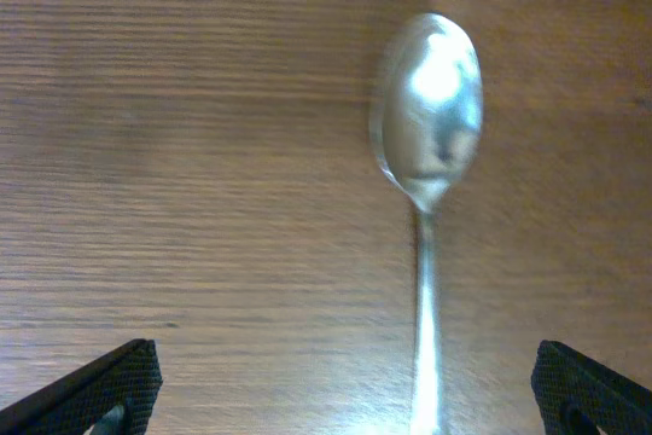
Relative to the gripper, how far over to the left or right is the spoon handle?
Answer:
3.6 cm to the right
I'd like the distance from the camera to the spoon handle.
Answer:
16.7 cm
